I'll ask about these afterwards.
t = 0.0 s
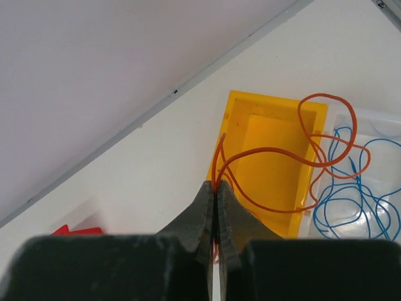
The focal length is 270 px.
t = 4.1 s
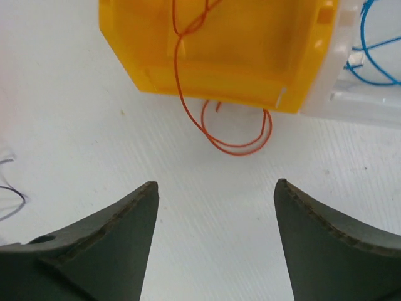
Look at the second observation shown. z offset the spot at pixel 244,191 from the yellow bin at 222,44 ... 3.6 cm
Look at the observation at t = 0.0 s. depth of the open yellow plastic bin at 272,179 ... 38.1 cm
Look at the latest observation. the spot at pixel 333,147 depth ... 21.6 cm
